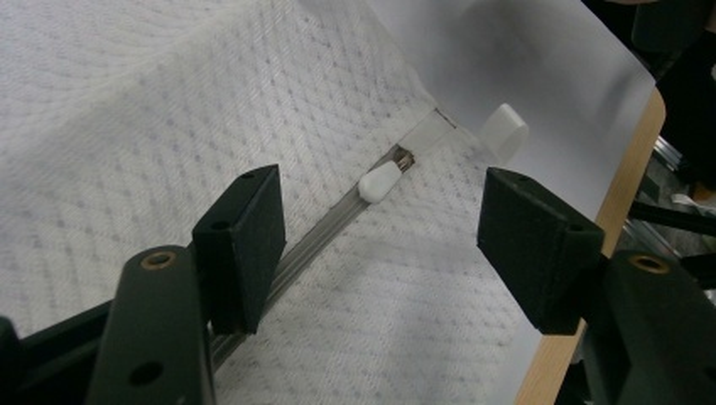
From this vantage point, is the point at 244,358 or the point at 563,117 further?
the point at 563,117

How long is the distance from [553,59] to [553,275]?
189mm

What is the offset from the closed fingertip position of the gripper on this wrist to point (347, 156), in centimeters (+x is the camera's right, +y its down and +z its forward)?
(-0.9, -1.4, 3.7)

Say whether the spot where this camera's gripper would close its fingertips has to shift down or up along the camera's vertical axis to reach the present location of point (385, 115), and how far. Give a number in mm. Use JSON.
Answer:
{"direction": "up", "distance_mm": 32}

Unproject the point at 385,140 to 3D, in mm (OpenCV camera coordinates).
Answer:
(11, -26, 152)

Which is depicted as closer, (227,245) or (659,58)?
(227,245)

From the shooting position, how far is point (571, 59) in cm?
22.7

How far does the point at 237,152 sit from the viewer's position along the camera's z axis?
0.130m

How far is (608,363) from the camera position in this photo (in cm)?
6.6

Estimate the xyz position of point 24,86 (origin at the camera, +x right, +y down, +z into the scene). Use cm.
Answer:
(-10.4, -3.6, 11.4)

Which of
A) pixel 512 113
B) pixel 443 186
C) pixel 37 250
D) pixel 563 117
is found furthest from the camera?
pixel 563 117

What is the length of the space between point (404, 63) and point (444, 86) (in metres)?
0.027

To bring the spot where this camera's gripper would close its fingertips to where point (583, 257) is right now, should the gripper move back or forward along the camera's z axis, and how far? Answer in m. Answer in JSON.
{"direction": "back", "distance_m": 0.031}

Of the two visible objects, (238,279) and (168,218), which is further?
(168,218)

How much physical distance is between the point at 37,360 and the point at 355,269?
8.8cm

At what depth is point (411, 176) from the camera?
0.149 metres

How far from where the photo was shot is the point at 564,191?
7.24 inches

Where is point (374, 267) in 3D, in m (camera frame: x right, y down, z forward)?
(0.006, 0.024, 0.134)

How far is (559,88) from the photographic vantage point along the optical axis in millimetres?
212

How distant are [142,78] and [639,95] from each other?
286 millimetres

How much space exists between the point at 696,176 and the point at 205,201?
1759 mm

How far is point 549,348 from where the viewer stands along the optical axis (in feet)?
0.507

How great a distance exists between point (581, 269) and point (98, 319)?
3.76 inches

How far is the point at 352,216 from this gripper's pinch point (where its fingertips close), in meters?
0.032

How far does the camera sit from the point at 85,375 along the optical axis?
0.061 metres

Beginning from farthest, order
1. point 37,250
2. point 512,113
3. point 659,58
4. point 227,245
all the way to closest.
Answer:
point 659,58
point 512,113
point 37,250
point 227,245

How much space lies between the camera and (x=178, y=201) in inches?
4.64
